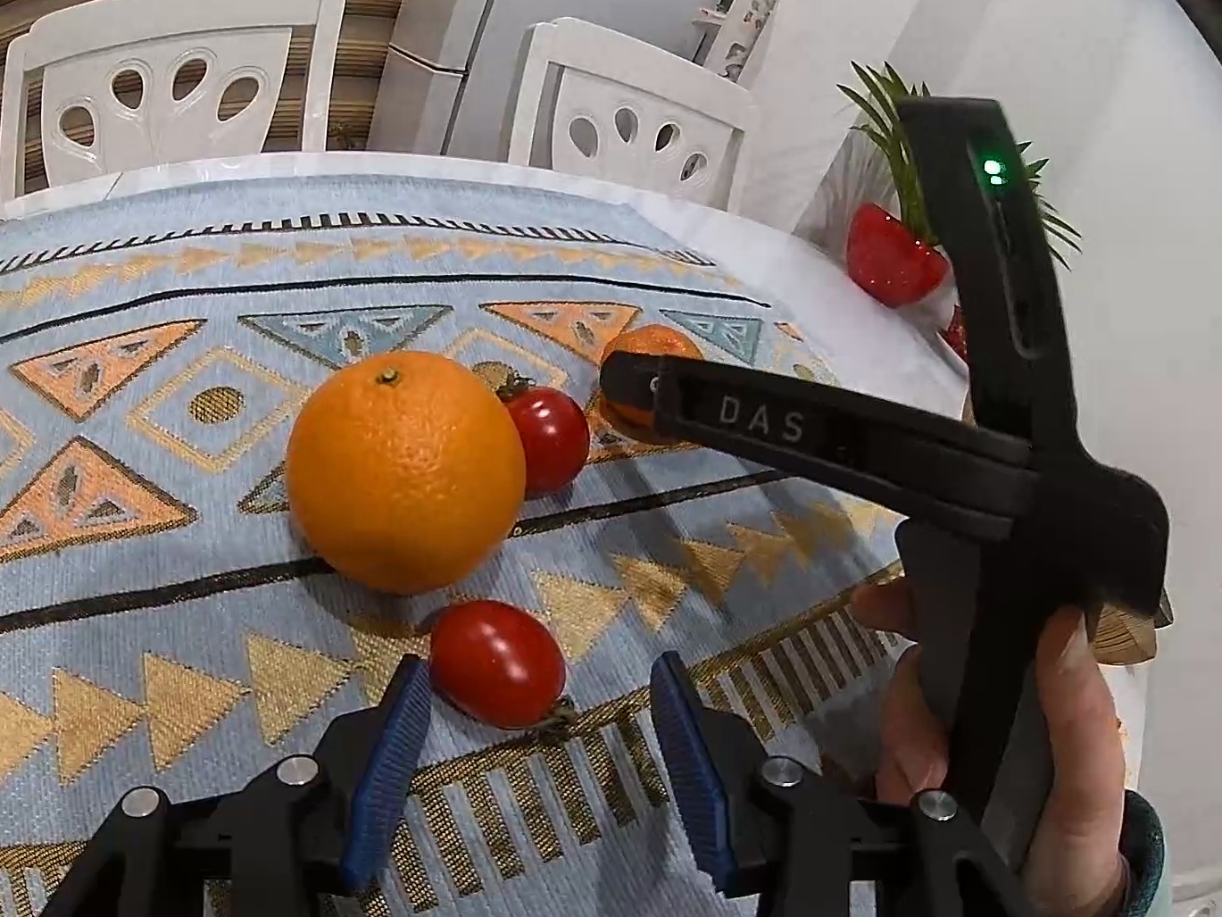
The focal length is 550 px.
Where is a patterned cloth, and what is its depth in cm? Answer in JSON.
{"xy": [93, 655], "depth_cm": 10.0}
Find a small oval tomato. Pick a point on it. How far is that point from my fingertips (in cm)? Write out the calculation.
Where the fingertips would meet: at (536, 675), depth: about 13.1 cm
Small oval tomato: at (497, 663), depth: about 11.7 cm
Forward = object depth - fingertip depth = 11.7 - 13.1 = -1.4 cm
Right of the fingertips: about -0.8 cm
Down from the fingertips: about -0.6 cm
Straight-line distance = sqrt(forward^2 + right^2 + down^2) = sqrt((-1.4)^2 + (-0.8)^2 + (-0.6)^2) = 1.7 cm
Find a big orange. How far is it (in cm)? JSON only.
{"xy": [405, 471], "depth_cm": 10.9}
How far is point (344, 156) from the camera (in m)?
0.349
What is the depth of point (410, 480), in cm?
10.9
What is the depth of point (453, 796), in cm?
11.3
